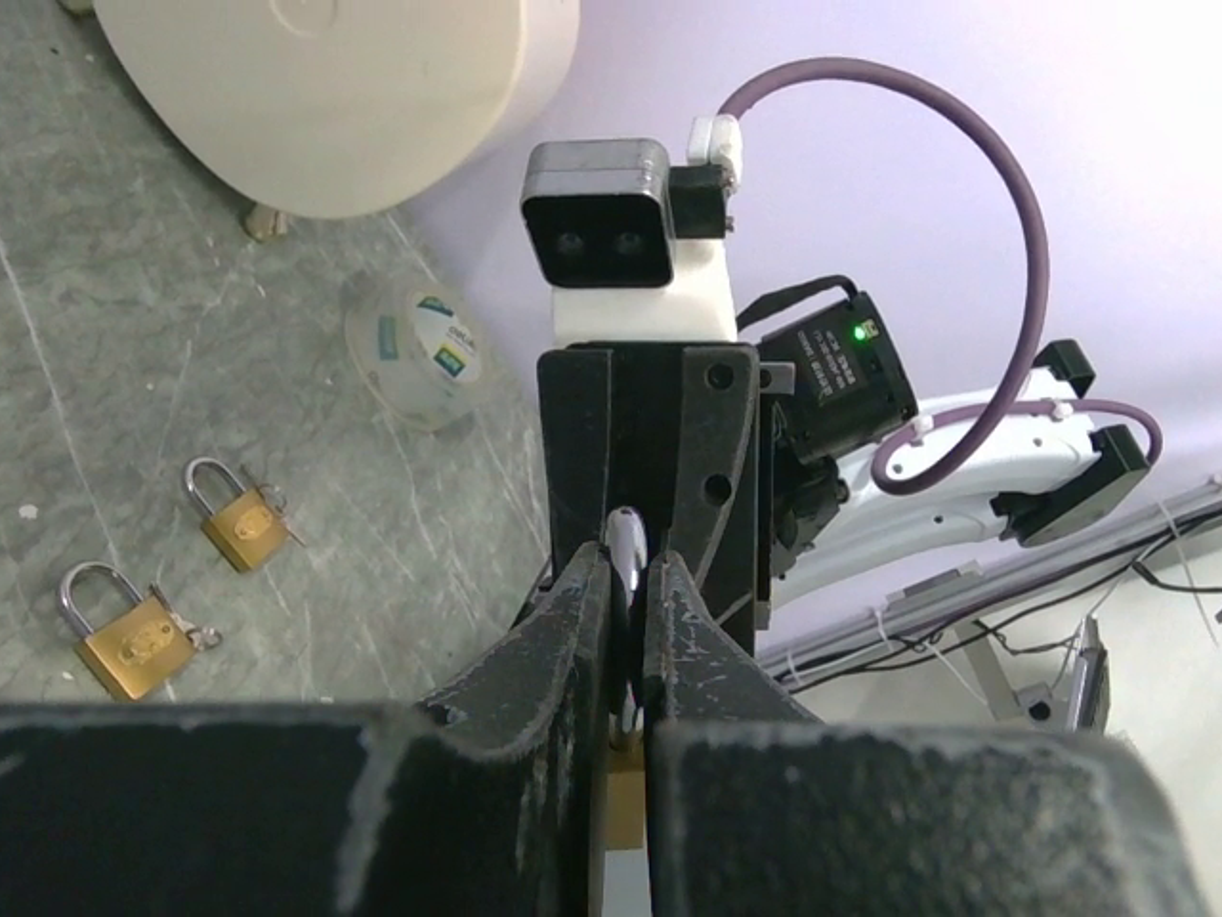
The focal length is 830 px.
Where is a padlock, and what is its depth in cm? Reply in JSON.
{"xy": [136, 650], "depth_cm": 32.8}
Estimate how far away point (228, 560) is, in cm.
40.2
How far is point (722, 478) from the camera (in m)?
0.23
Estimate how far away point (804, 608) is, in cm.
90.9
